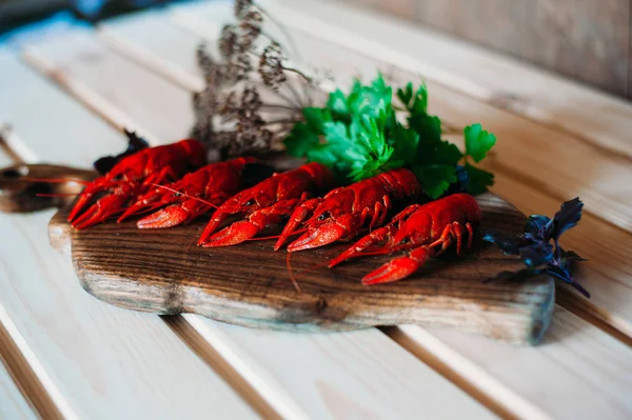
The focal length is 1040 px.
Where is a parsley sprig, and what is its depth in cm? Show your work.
Position in the image: (389, 140)
Opposite edges: (298, 123), (484, 157)
Span in pixels = sqrt((484 - 298)^2 + (157 - 123)^2) = 189 px
Physical span ≈ 14.2 cm
Depth = focal length * physical span / span in pixels = 1040 * 14.2 / 189 = 78.1 cm
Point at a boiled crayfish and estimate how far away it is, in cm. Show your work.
Position in the image: (417, 236)
Opposite edges: (330, 266), (477, 207)
Span in pixels = sqrt((477 - 330)^2 + (266 - 207)^2) = 158 px
Physical span ≈ 10.9 cm
Depth = focal length * physical span / span in pixels = 1040 * 10.9 / 158 = 71.7 cm
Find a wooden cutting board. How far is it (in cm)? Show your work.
Position in the image: (323, 291)
Opposite edges: (54, 244), (551, 299)
Span in pixels = sqrt((551 - 54)^2 + (299 - 244)^2) = 500 px
Physical span ≈ 33.6 cm
Depth = focal length * physical span / span in pixels = 1040 * 33.6 / 500 = 69.9 cm
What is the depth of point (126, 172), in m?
0.817
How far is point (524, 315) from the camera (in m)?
0.664
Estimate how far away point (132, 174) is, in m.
0.814
